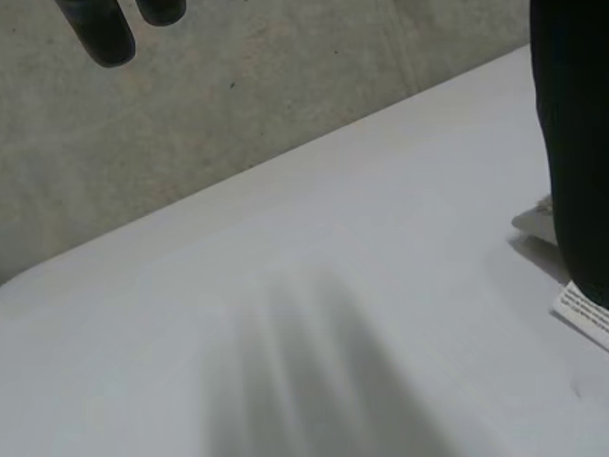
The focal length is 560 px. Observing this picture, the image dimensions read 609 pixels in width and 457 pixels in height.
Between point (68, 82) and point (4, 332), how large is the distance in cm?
27.1

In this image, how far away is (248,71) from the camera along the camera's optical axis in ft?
2.128

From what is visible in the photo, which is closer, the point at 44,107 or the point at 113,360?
the point at 113,360

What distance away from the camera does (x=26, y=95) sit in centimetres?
61.5

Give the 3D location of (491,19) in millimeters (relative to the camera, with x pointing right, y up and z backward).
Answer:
(238, 267, -680)

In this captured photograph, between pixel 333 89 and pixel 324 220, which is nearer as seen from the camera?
pixel 324 220

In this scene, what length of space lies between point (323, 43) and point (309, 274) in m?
0.329

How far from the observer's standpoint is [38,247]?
0.674 m

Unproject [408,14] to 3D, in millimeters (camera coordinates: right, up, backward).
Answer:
(127, 262, -659)

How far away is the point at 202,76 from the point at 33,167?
0.218 metres

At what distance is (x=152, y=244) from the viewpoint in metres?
0.603

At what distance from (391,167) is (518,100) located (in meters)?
0.153

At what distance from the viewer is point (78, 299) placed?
557 mm

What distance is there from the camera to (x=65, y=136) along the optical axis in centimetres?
63.7

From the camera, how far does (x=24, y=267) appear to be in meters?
0.677

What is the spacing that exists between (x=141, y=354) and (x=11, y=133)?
341 mm

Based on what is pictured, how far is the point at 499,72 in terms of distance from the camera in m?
0.652

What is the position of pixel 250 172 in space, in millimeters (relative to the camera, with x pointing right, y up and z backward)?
(-65, 68, -674)

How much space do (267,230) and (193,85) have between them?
217 mm

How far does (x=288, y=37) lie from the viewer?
0.643m

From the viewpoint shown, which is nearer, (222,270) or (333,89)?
(222,270)
